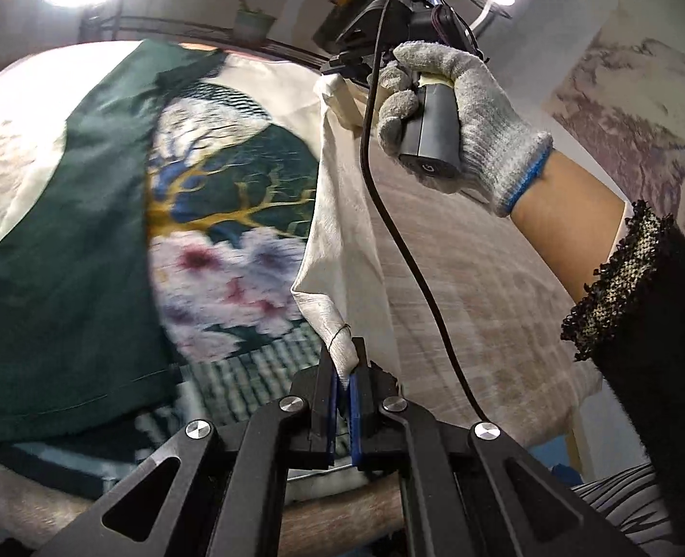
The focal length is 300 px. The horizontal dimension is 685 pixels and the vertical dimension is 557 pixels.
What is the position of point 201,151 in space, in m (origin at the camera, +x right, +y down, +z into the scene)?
(-0.116, -0.103, 0.210)

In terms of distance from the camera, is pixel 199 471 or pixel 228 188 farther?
pixel 228 188

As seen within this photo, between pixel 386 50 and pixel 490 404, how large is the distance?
0.310m

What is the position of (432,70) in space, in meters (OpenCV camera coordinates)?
(0.067, -0.151, 0.172)

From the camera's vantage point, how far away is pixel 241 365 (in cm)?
13.8

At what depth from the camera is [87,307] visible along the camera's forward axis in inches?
4.23

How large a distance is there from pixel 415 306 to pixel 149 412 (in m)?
0.186

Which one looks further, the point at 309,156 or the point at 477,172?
the point at 309,156

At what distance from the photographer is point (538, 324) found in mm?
306

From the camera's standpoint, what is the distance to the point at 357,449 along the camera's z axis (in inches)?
2.68

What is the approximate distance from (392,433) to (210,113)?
1.021 ft

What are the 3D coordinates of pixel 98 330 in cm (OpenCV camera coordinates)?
(-11.7, 2.6, 10.5)

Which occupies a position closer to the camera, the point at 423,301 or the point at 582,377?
the point at 423,301

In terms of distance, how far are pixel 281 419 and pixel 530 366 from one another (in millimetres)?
276

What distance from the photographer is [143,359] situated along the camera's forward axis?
11.2cm

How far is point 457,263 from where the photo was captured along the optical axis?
0.925 feet

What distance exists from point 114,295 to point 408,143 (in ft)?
0.648

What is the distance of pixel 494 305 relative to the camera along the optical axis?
274 mm

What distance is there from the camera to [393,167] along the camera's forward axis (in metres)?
0.343

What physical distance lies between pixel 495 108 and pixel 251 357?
0.687ft

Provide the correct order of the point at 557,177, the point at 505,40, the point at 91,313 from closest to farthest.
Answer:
the point at 91,313, the point at 557,177, the point at 505,40

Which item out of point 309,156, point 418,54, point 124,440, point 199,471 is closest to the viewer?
point 199,471

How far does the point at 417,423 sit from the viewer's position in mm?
71
